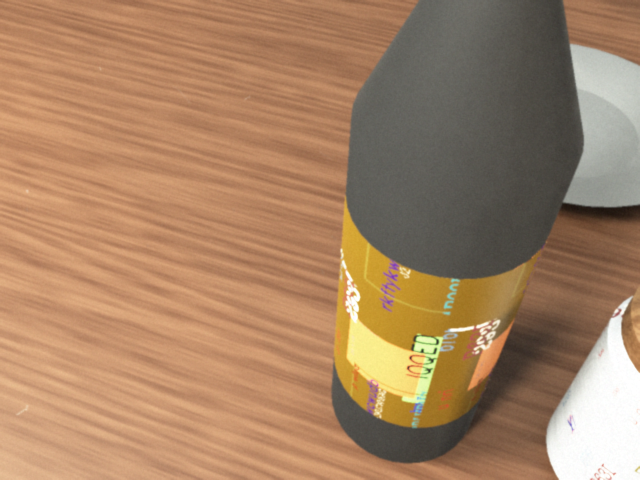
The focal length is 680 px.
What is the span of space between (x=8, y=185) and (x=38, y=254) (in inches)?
2.76

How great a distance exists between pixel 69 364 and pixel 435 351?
0.21 m

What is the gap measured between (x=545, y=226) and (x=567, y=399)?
0.433 feet

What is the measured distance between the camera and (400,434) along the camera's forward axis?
318 millimetres

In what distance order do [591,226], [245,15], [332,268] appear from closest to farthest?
1. [332,268]
2. [591,226]
3. [245,15]

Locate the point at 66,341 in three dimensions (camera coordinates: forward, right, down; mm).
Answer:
(383, -142, 57)

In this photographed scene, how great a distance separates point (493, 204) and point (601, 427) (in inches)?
5.53

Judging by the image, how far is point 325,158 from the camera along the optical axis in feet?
1.60

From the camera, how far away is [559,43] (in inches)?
7.41

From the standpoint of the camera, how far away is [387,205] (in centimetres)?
21.7

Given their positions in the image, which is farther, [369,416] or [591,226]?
[591,226]

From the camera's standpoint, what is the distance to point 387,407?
0.994 feet

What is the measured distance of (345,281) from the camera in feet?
0.90

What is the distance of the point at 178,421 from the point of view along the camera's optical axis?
0.35m

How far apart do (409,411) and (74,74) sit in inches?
15.67

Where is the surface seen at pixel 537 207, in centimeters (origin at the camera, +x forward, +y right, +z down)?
(20.8, 6.6, -1.0)

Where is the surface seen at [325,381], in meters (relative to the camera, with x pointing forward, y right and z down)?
(0.370, 0.003, 0.077)

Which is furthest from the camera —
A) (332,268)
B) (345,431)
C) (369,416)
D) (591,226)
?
(591,226)

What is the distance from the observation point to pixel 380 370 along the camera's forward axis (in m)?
0.28

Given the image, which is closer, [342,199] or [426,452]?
[426,452]

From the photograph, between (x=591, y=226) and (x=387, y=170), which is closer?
(x=387, y=170)

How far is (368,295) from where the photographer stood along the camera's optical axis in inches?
10.10

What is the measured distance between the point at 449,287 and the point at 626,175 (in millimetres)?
299
